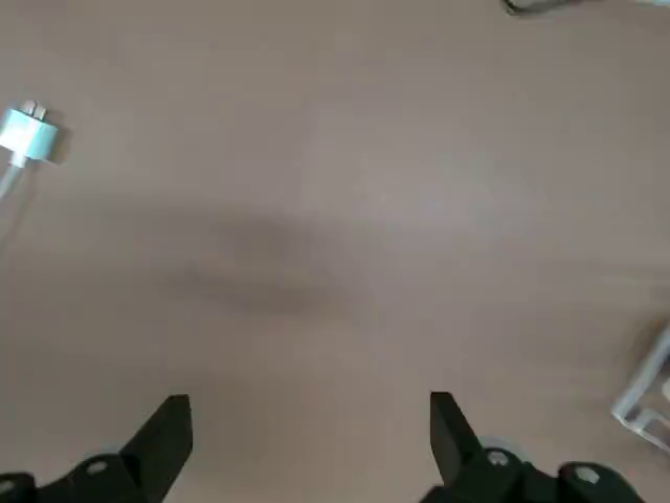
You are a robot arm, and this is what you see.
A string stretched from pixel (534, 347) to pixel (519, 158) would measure 22.2 cm.
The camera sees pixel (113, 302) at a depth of 48.5 cm.
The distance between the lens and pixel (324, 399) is 49.3 cm.
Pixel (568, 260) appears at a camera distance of 46.8 cm.
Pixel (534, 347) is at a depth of 48.0 cm.
